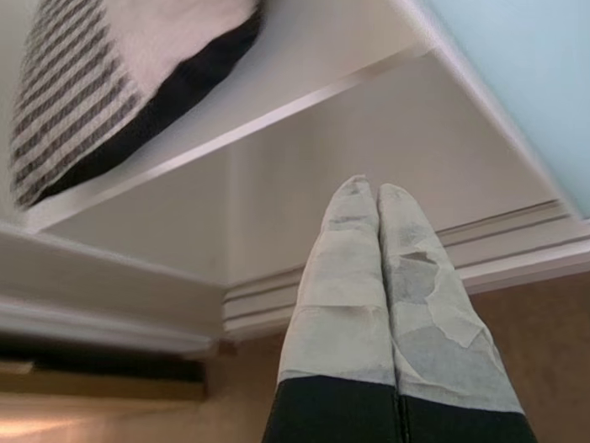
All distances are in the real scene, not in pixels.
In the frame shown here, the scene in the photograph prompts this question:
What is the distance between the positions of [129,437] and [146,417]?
7.7 cm

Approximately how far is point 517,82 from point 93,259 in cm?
75.8

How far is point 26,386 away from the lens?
36.59 inches

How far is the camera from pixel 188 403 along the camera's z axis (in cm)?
119.9

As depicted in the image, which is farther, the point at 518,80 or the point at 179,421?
the point at 179,421

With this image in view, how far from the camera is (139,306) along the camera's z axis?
997mm

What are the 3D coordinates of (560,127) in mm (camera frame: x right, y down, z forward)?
(240, -85, 482)

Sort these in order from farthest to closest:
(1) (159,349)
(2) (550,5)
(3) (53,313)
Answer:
(1) (159,349) → (3) (53,313) → (2) (550,5)

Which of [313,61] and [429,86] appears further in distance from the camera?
[429,86]

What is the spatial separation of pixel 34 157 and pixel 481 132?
68.5 centimetres

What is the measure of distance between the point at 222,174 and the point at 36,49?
58.2 cm

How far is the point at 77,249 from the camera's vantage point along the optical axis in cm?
91.8

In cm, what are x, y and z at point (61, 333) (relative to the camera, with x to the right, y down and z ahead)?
(-41.0, 19.7, 96.8)

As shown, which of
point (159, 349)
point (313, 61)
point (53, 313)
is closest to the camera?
point (313, 61)

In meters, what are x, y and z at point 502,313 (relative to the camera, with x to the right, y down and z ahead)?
(0.344, 0.153, 0.891)

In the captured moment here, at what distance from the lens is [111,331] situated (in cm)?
97.9

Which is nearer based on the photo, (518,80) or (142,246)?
(518,80)

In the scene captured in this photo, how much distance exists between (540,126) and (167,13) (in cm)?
36.0

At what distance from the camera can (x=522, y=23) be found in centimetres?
34.7

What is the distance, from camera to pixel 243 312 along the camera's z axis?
1.129 metres

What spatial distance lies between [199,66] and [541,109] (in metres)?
0.318

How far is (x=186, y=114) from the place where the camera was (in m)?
0.646

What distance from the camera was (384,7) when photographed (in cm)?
48.4
